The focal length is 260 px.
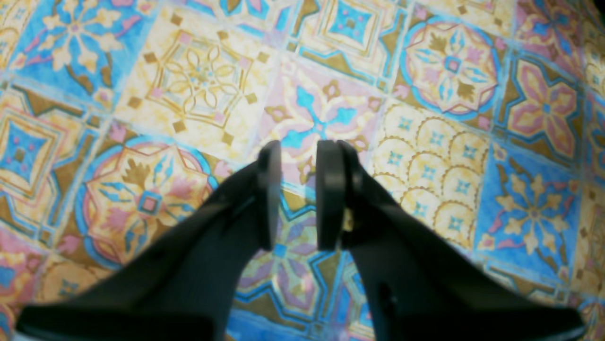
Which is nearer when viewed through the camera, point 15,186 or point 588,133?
point 15,186

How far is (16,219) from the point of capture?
152mm

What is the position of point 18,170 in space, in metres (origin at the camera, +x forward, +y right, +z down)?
(0.156, -0.180, -0.002)

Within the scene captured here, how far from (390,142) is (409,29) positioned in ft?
0.317

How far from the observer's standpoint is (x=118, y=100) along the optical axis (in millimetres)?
170

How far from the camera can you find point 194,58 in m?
0.181

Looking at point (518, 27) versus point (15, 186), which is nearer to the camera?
point (15, 186)

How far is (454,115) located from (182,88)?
0.203m

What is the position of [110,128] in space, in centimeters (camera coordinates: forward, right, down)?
(16.7, -12.9, -2.9)

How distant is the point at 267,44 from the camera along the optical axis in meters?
0.189

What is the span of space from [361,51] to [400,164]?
91mm

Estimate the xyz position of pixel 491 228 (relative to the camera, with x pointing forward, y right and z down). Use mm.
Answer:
(190, 137, 41)

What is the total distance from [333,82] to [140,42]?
0.453ft

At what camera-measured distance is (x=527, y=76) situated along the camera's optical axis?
213 millimetres

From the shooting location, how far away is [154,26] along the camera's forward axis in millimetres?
180

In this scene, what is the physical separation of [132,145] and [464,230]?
0.238 meters

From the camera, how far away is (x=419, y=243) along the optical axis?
0.064 m

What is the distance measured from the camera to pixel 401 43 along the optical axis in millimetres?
203

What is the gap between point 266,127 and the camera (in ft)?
0.591

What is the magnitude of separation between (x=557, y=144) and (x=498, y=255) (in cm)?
10.7
